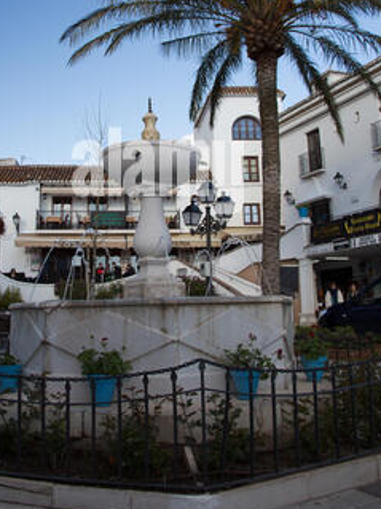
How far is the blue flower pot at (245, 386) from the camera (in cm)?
500.0
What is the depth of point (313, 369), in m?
6.18
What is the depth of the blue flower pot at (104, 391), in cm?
491.8
